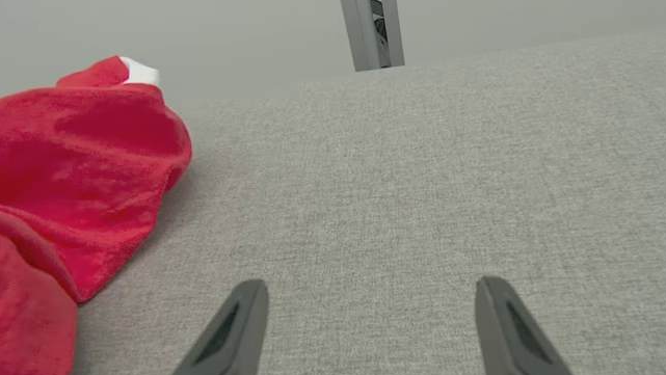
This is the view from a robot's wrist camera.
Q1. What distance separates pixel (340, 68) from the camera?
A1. 70.8 cm

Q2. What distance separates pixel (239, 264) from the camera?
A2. 21.9 cm

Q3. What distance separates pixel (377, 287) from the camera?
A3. 19.1 cm

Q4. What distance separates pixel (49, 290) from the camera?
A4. 17.8 cm

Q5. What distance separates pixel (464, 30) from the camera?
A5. 67.3 cm

